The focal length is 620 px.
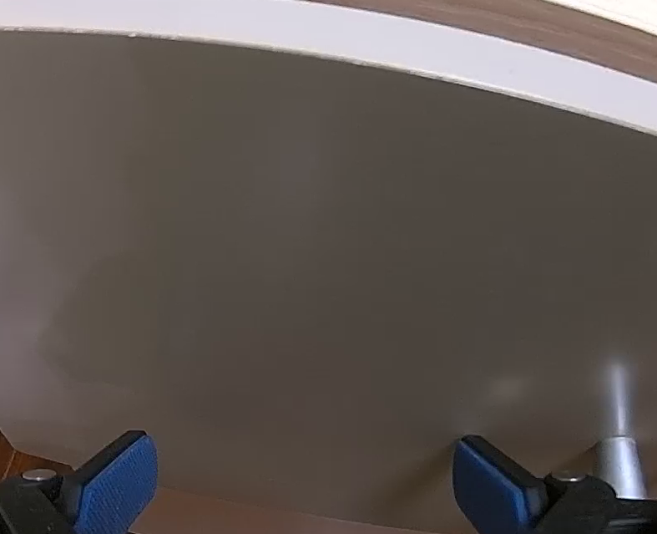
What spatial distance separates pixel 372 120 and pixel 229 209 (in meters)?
0.03

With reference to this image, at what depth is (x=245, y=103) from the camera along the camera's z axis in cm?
8.0

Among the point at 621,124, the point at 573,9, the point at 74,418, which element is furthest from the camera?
the point at 74,418

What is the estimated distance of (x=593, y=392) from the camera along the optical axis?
115 millimetres

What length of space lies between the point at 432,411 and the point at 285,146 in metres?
0.07

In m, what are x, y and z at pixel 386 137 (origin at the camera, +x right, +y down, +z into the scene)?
(0.008, -0.017, 0.081)

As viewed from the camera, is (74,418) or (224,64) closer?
(224,64)

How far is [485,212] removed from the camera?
0.289 ft

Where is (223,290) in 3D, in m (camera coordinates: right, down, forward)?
(-0.018, 0.004, 0.109)

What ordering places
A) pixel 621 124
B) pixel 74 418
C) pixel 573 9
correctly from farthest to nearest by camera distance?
1. pixel 74 418
2. pixel 573 9
3. pixel 621 124

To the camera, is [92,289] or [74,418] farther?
[74,418]

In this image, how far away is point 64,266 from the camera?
4.35 inches

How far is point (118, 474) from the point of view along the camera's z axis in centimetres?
11.4

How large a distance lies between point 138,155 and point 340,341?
0.164 ft

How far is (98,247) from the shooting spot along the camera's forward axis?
0.345 feet

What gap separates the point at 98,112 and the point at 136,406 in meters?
0.08

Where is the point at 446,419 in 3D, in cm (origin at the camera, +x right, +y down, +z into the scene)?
(2.5, 3.2, 12.9)

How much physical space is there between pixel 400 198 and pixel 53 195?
5.7 centimetres

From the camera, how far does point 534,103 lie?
0.07m

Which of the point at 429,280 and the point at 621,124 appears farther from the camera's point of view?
the point at 429,280

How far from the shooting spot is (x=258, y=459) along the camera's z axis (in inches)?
6.20

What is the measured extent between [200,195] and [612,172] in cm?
6.0

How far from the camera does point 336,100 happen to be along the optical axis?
7.8cm
